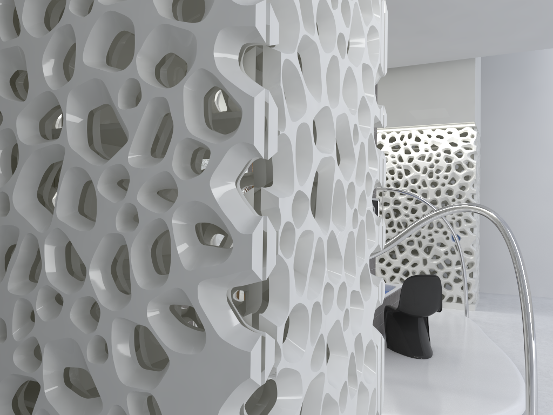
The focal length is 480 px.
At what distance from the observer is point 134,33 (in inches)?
50.0

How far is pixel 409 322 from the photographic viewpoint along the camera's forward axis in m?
5.12

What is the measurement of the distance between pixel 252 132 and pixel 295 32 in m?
0.38

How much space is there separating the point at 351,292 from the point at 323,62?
0.85 metres

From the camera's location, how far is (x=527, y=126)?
31.9 feet

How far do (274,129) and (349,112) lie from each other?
0.61 meters

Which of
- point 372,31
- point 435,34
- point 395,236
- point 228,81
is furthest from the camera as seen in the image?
point 435,34

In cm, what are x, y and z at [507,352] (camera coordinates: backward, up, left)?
(-559, -169, -270)

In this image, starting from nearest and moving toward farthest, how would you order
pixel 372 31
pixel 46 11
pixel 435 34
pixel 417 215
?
1. pixel 46 11
2. pixel 372 31
3. pixel 435 34
4. pixel 417 215

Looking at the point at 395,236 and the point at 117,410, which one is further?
the point at 395,236

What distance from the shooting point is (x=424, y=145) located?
27.7 ft

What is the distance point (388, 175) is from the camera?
871 cm

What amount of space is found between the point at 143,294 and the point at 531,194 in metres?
10.1

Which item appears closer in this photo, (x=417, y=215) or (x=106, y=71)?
(x=106, y=71)

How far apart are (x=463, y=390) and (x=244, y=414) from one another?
335 centimetres

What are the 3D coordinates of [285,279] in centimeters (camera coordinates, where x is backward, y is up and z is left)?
(-123, -18, -2)

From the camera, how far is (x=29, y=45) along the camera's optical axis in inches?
54.4

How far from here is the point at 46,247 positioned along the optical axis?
4.40 feet

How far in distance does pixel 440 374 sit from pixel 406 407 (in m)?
0.91

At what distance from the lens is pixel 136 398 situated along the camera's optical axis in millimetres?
1213

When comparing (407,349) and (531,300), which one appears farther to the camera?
(407,349)

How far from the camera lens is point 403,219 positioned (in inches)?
338

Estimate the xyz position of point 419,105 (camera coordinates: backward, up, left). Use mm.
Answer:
(-8112, 1733, -2420)
